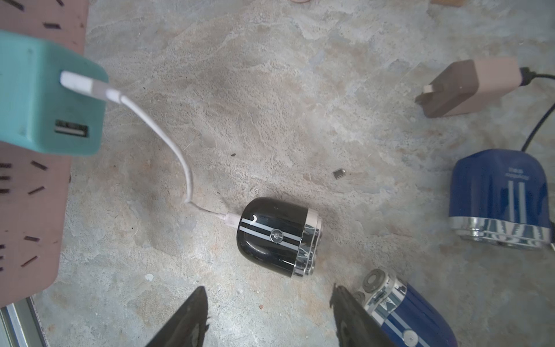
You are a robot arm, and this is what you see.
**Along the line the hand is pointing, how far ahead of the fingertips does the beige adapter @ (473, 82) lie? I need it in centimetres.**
~10.3 centimetres.

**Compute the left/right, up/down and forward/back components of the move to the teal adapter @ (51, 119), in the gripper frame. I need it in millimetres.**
102 millimetres to the left, then 73 millimetres up, then 30 millimetres forward.

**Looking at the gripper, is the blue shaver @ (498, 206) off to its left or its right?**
Right.

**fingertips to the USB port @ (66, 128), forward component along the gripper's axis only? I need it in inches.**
~1.4 inches.

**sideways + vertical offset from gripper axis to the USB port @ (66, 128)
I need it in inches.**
4.0 inches to the left, then 2.7 inches up.

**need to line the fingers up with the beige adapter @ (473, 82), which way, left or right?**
Right.

